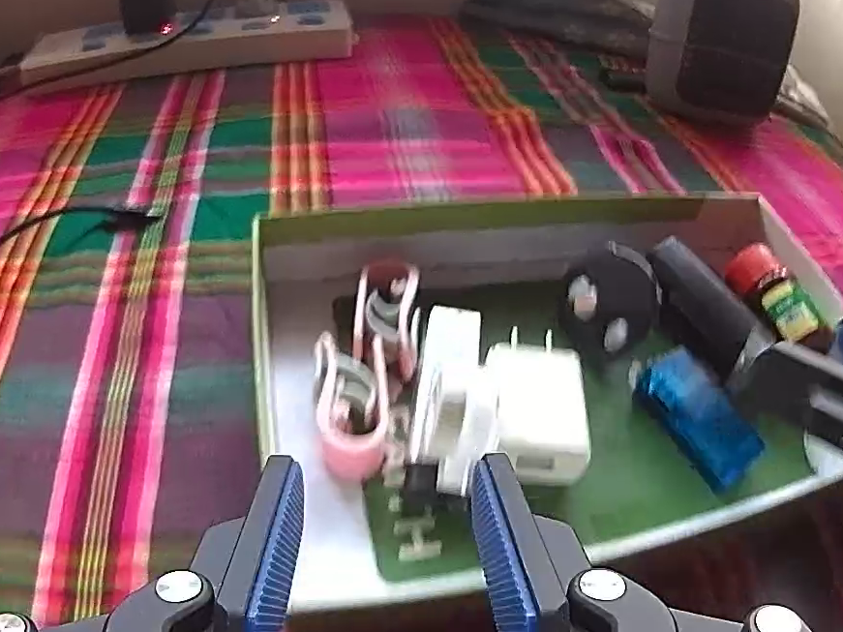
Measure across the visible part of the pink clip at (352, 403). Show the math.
Real size: about 4.0 cm
Edge pixels: (351, 358), (354, 480)
Size in pixels = sqrt((354 - 351)^2 + (480 - 358)^2) = 122 px
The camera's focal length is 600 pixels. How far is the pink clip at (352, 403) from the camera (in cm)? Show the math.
Distance = focal length * real size / size in pixels = 600 * 4.0 / 122 = 19.7 cm
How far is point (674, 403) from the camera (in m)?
0.192
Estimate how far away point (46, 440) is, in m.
0.185
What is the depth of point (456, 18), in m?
0.492
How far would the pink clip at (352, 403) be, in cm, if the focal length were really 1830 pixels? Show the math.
Distance = focal length * real size / size in pixels = 1830 * 4.0 / 122 = 60.0 cm
